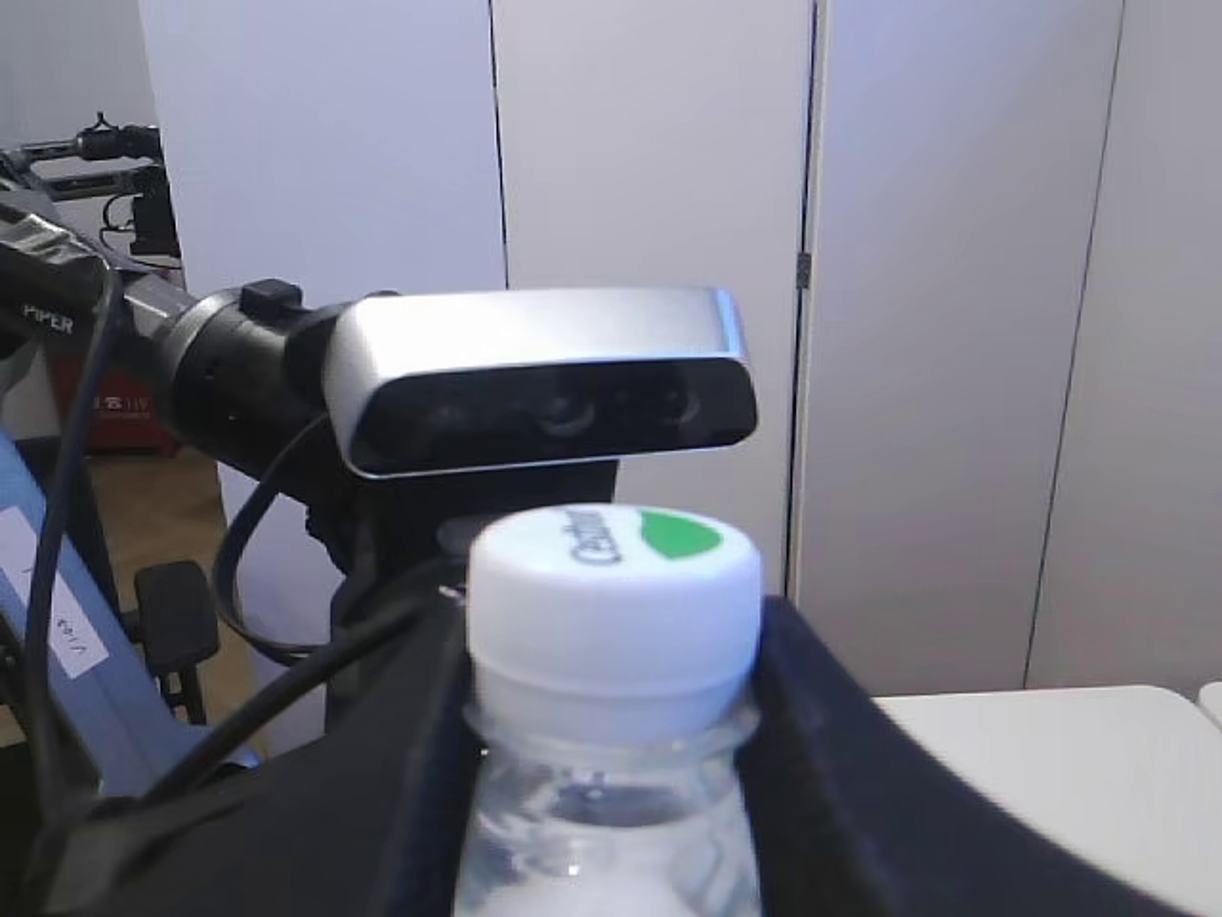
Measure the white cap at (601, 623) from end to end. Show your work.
True size ≈ 3.0 cm
Endpoints: (469, 617), (757, 631)
Apparent size = √((757 - 469)² + (631 - 617)²) = 288 px
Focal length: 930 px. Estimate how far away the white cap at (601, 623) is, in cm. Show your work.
Distance = focal length × true size / apparent size = 930 × 3.0 / 288 = 9.7 cm
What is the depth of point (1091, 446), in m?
1.39
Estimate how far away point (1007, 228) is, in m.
1.24
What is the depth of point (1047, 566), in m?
1.50
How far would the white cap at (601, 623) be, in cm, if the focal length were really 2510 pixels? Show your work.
Distance = focal length × true size / apparent size = 2510 × 3.0 / 288 = 26.1 cm
